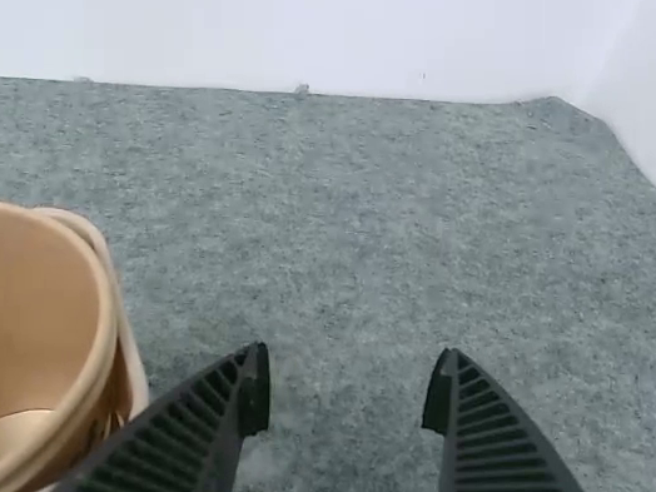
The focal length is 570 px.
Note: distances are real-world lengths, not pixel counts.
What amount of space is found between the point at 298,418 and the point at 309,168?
20.6 cm

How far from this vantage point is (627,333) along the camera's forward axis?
35.7 centimetres

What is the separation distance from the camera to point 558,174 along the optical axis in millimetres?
470

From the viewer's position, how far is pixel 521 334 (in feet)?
1.127

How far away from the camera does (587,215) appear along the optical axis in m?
0.437

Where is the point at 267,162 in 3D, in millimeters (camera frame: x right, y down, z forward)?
(-46, -63, 427)

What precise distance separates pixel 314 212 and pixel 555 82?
33.4 cm

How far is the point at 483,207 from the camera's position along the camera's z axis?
426 millimetres

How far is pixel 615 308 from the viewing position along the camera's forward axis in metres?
0.371

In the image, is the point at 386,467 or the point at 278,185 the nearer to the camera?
the point at 386,467

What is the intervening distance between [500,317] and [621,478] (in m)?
0.103

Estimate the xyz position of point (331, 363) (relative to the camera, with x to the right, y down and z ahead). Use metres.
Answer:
(0.002, 0.064, 0.308)

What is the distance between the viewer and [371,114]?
496 millimetres

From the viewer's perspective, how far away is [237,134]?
446 millimetres

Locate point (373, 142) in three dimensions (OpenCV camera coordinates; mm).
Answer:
(37, -85, 466)

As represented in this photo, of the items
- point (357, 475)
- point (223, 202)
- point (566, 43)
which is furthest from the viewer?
point (566, 43)

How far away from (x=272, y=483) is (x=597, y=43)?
1.676ft

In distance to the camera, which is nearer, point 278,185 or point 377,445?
point 377,445

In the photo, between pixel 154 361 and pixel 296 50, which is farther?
pixel 296 50

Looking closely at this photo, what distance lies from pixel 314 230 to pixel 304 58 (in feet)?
0.675

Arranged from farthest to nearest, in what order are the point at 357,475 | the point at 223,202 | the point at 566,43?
the point at 566,43 > the point at 223,202 > the point at 357,475

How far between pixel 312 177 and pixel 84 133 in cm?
17.3

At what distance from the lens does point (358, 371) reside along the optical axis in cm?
30.7
